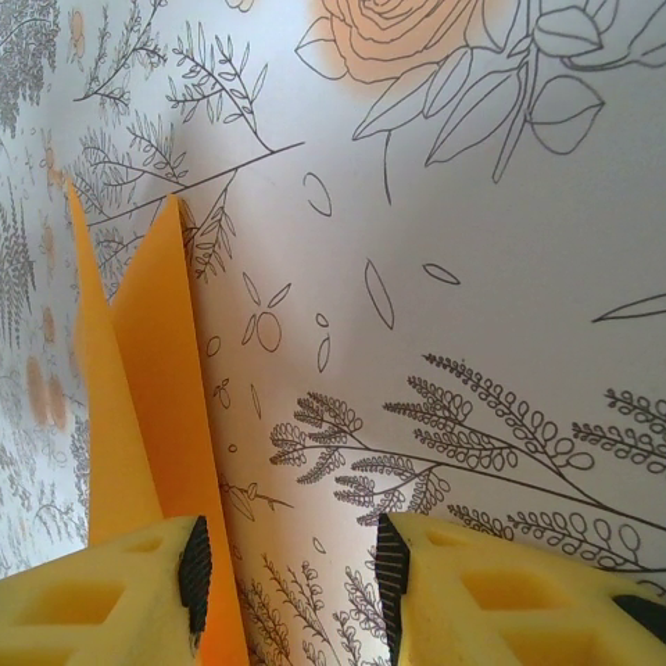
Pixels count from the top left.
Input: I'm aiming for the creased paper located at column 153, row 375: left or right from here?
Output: left
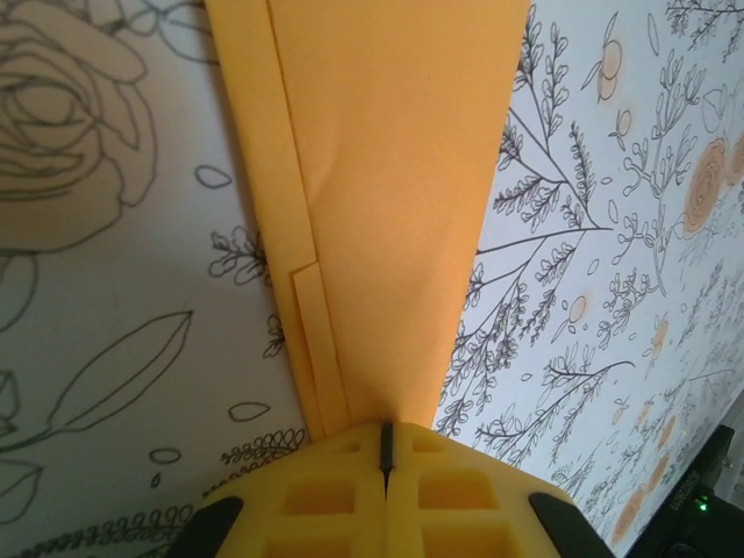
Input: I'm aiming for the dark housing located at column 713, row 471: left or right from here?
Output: right
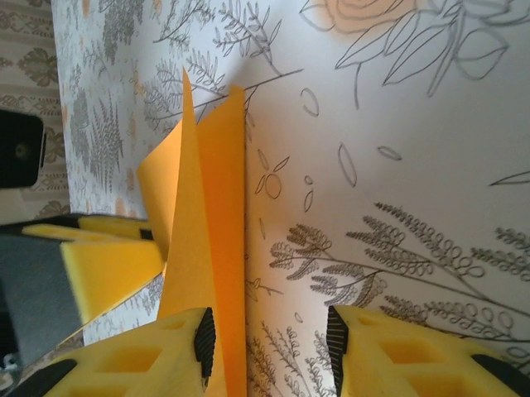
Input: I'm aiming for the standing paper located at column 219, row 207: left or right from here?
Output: left
